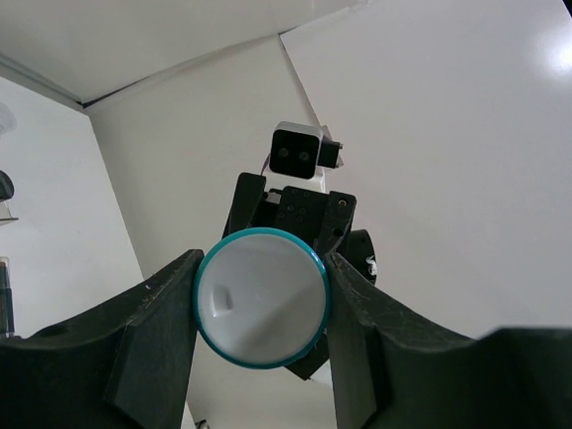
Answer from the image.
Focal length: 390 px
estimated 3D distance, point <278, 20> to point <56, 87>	45.8 centimetres
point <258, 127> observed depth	84.1 centimetres
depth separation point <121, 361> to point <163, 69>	74.8 centimetres
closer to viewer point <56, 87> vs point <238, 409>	point <56, 87>
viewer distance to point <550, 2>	79.2 centimetres
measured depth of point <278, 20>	78.8 centimetres
